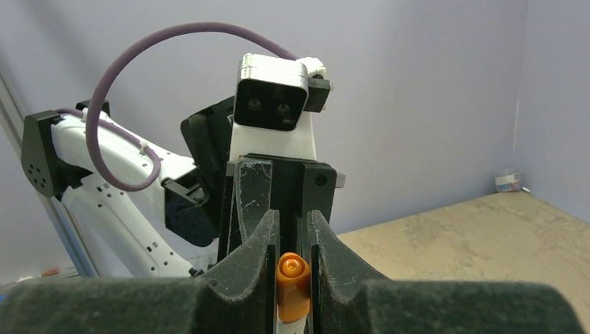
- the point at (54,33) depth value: 598 millimetres
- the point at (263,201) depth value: 197 millimetres
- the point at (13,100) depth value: 611 millimetres
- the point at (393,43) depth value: 712 millimetres
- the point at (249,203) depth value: 195 millimetres
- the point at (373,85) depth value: 733 millimetres
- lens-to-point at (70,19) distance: 595 millimetres
